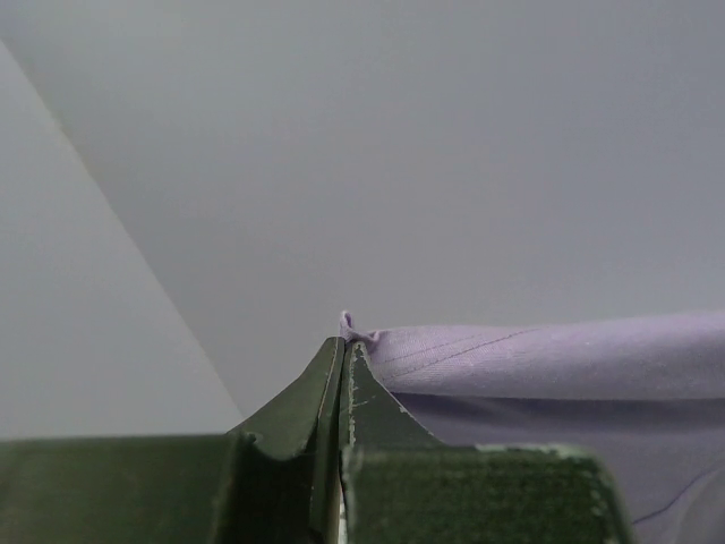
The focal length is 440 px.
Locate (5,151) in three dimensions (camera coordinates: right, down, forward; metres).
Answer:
(-0.346, -0.118, 0.415)

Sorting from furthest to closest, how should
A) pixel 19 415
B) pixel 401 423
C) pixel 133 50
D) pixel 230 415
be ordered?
1. pixel 230 415
2. pixel 133 50
3. pixel 19 415
4. pixel 401 423

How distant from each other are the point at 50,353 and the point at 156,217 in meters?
0.190

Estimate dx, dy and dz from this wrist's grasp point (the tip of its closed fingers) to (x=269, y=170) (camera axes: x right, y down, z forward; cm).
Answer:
(-10.6, -14.3, 35.1)

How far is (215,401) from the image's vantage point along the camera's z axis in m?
0.649

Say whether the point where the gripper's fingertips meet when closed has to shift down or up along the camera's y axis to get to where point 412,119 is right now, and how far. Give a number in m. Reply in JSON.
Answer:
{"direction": "up", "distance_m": 0.193}

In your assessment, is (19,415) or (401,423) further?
(19,415)

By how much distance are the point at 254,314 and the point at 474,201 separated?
12.73 inches

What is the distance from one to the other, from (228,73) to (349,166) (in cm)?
15.6

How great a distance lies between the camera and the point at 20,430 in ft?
1.172

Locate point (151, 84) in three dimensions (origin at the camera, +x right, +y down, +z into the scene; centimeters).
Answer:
(-22.6, -19.7, 45.1)

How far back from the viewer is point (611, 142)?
48.6 cm

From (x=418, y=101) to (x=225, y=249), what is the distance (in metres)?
0.287

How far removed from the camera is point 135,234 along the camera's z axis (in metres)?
0.532

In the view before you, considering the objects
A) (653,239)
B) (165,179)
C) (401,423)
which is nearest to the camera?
(401,423)

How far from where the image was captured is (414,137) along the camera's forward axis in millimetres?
484

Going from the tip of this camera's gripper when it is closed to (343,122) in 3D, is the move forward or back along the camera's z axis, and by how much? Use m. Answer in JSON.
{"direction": "forward", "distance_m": 0.328}

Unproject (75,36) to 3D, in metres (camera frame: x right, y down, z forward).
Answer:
(-0.288, -0.234, 0.427)

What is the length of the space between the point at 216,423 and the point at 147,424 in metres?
0.146

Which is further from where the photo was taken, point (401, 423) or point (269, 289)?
point (269, 289)

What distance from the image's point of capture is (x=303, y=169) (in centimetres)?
50.0

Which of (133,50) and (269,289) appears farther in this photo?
(269,289)

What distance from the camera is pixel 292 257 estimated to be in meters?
0.554

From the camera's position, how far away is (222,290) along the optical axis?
0.578 meters

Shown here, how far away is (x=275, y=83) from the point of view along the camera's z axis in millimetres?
456

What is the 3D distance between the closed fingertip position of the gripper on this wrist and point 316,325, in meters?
0.471

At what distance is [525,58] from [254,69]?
0.276 metres
